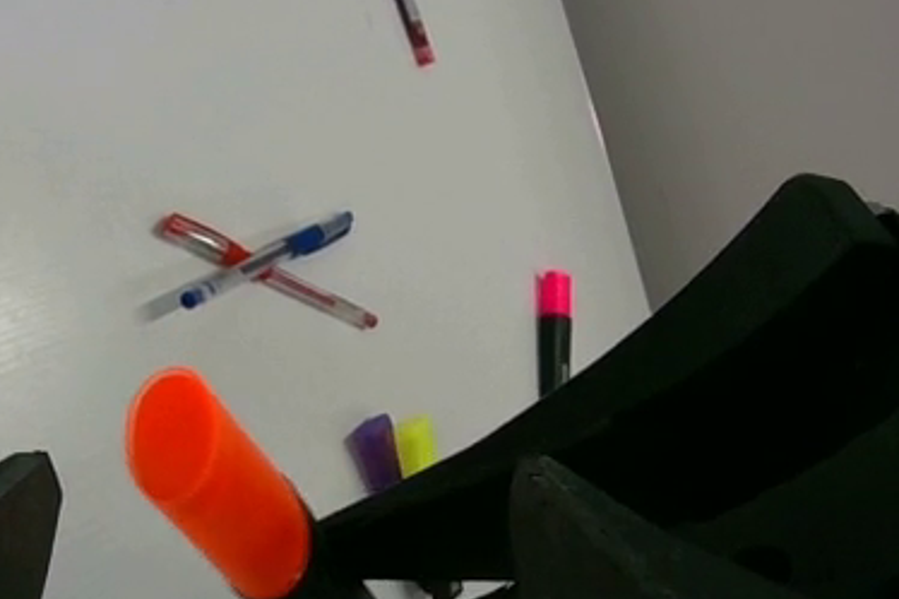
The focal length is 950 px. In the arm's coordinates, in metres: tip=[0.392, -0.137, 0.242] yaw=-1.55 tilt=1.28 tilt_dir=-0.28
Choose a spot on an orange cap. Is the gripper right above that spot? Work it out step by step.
Orange cap: pixel (217, 482)
Where the gripper would land: (273, 474)
Offset right in the picture ≈ -0.016 m
Offset up in the picture ≈ -0.004 m
Picture right, in the arm's axes = (cos(yaw), sin(yaw)) = (cos(-1.55), sin(-1.55)) = (0.021, -1.000)
Picture up, in the arm's axes = (-sin(yaw), cos(yaw)) = (1.000, 0.021)
Move = offset right × picture right + offset up × picture up = -0.016 × (0.021, -1.000) + (-0.004) × (1.000, 0.021) = (-0.004, 0.016) m
Goal = tip + move = (0.392, -0.137) + (-0.004, 0.016) = (0.388, -0.121) m
Length of the move = √((-0.004)² + 0.016²) = 0.016 m
Lined up (within 0.02 m)? 0.016 < 0.02, so yes
